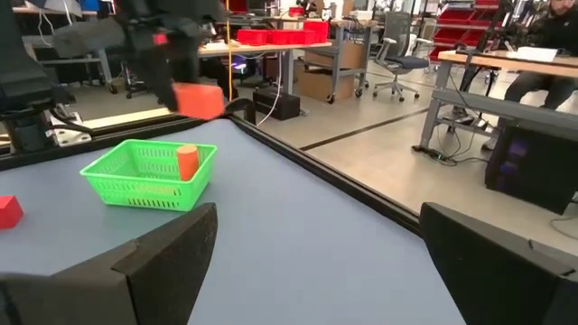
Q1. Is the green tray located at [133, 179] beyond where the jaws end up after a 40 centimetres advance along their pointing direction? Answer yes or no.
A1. No

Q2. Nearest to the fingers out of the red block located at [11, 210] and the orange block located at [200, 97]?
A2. The orange block

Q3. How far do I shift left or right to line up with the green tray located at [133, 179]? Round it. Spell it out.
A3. Left: twenty-one centimetres

